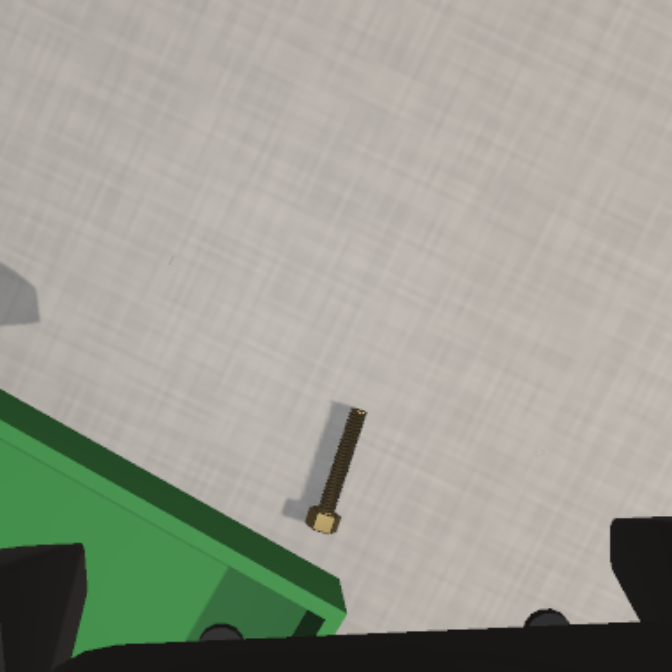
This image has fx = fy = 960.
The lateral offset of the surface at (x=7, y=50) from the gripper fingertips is 8 cm to the left.
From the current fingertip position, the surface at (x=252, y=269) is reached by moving 2 cm to the left, 4 cm up and 11 cm forward.
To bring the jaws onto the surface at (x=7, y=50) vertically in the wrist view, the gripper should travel 10 cm up.
